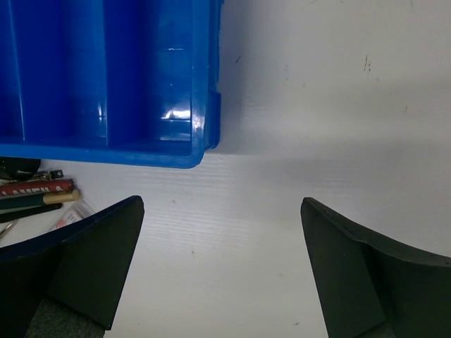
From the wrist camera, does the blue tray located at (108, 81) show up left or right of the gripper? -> left
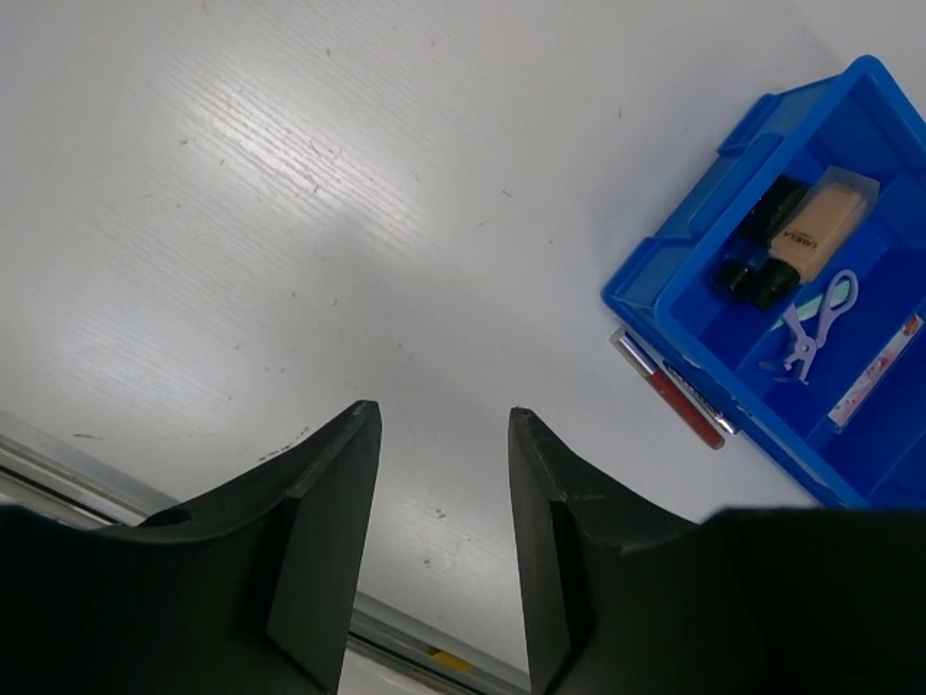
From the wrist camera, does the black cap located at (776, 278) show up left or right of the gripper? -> right
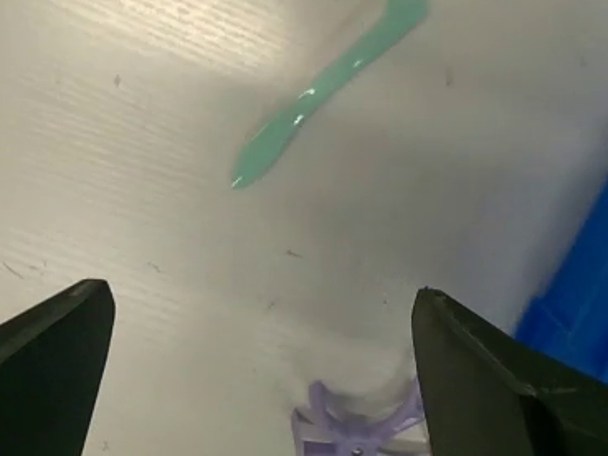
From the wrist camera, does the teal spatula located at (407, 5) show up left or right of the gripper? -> right
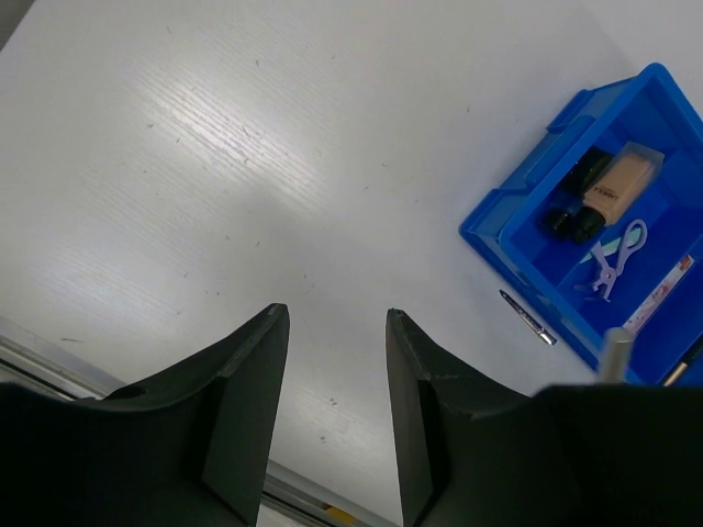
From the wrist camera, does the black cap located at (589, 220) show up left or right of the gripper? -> right
